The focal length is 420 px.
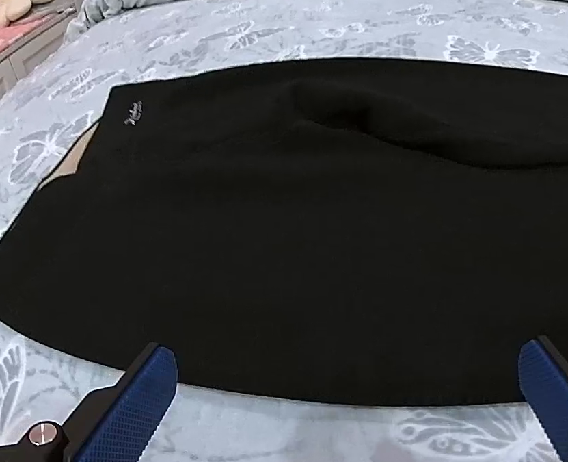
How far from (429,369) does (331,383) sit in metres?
0.048

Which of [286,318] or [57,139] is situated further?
[57,139]

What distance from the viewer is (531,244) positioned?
22.6cm

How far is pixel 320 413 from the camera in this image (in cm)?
19.2

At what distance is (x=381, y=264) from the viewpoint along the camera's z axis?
0.775ft

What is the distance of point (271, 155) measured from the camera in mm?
314

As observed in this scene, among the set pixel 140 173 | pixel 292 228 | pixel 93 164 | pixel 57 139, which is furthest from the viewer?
pixel 57 139

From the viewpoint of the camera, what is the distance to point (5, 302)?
0.270m

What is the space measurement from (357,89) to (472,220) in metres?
0.141

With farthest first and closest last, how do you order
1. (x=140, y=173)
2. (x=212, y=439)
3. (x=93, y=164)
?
(x=93, y=164) > (x=140, y=173) > (x=212, y=439)

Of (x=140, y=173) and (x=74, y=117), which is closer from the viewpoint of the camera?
(x=140, y=173)

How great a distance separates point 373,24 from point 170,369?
1.961ft

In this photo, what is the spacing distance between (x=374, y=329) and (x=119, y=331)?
0.149m

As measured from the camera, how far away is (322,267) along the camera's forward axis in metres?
0.243

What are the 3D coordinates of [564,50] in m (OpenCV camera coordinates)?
(0.376, -0.249, 0.445)

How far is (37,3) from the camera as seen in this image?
5.342 ft

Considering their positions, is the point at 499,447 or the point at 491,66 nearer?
the point at 499,447

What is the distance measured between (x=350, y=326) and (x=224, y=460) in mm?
95

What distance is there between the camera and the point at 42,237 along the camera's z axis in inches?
12.11

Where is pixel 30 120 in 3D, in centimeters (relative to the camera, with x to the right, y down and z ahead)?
(-39.0, -16.0, 53.9)

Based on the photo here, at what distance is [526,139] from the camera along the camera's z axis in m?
0.289

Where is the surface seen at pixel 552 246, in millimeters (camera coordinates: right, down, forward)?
(164, 11, 221)

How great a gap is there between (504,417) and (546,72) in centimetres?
38.9
